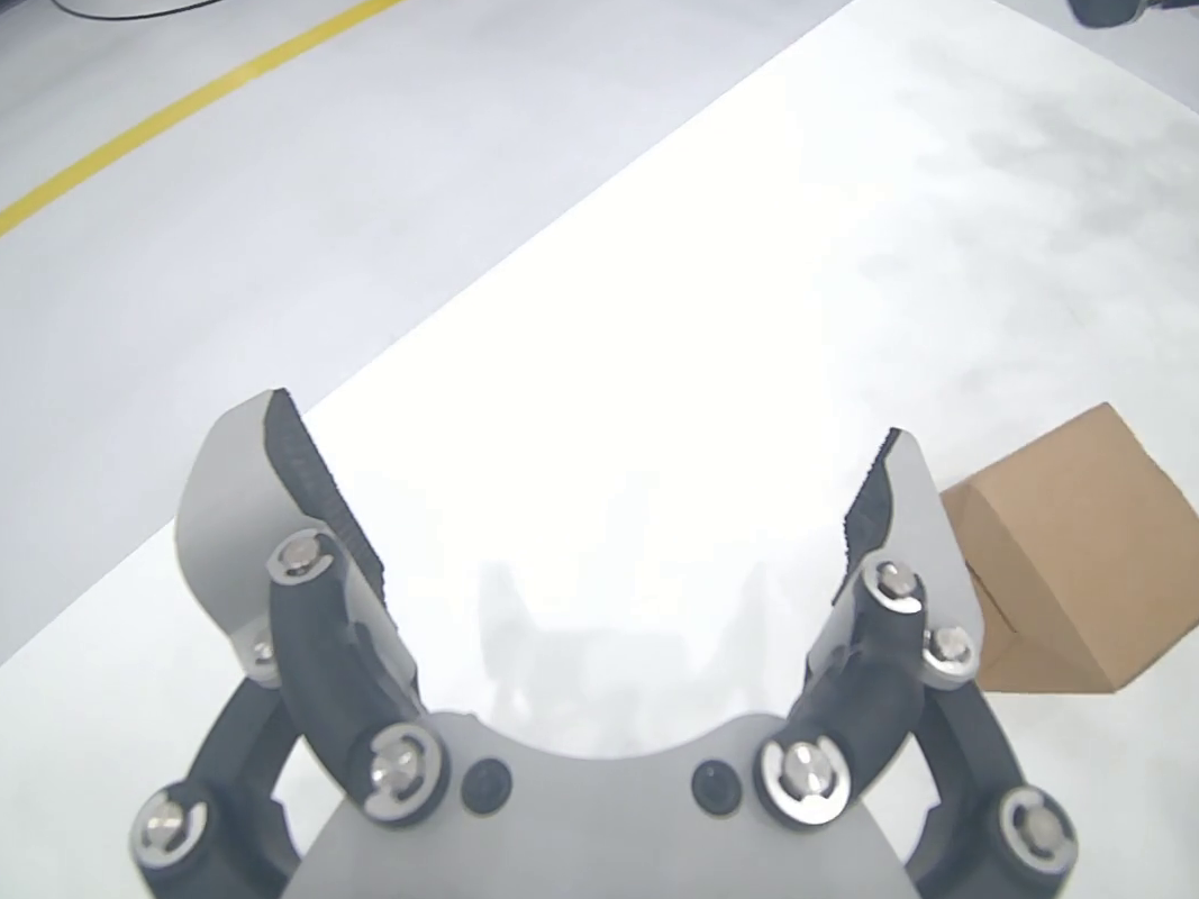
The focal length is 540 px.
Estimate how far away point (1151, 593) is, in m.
0.176
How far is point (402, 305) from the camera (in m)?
1.078
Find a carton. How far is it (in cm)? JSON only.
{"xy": [1091, 552], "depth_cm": 18.3}
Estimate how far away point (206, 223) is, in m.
1.179
